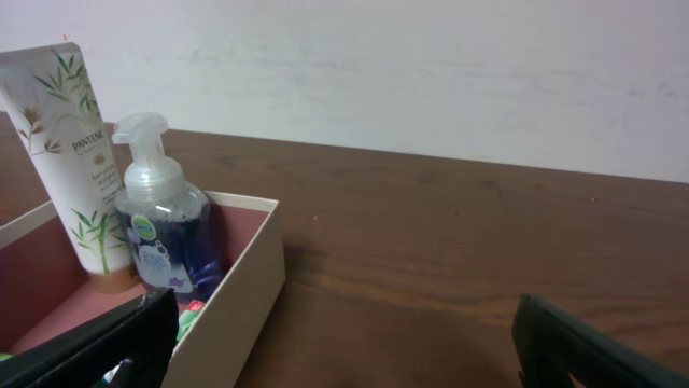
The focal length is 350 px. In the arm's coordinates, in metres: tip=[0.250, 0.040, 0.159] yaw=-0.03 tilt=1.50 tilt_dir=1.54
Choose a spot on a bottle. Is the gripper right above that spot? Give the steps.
Bottle: pixel (162, 204)
Going straight down, the gripper lands: below the picture
Gap right in the picture ≈ -0.134 m
Gap up in the picture ≈ 0.151 m
Picture right, in the arm's axes = (cos(yaw), sin(yaw)) = (cos(-0.03), sin(-0.03)) = (1.000, -0.030)
Picture up, in the arm's axes = (-sin(yaw), cos(yaw)) = (0.030, 1.000)
Move = gap right × picture right + gap up × picture up = -0.134 × (1.000, -0.030) + 0.151 × (0.030, 1.000) = (-0.129, 0.155) m
Target = tip + move = (0.250, 0.040) + (-0.129, 0.155) = (0.121, 0.195) m
Distance to move = √((-0.129)² + 0.155²) = 0.202 m
Lined up (within 0.02 m)? 0.202 ≥ 0.02, so no
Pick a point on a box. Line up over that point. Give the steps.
Box: pixel (51, 300)
Going straight down, the gripper lands: below the picture
Gap right in the picture ≈ -0.257 m
Gap up in the picture ≈ 0.150 m
Picture right, in the arm's axes = (cos(yaw), sin(yaw)) = (cos(-0.03), sin(-0.03)) = (1.000, -0.030)
Picture up, in the arm's axes = (-sin(yaw), cos(yaw)) = (0.030, 1.000)
Move = gap right × picture right + gap up × picture up = -0.257 × (1.000, -0.030) + 0.150 × (0.030, 1.000) = (-0.253, 0.158) m
Target = tip + move = (0.250, 0.040) + (-0.253, 0.158) = (-0.003, 0.198) m
Distance to move = √((-0.253)² + 0.158²) = 0.298 m
Lined up before moving (within 0.02 m)? 0.298 ≥ 0.02, so no
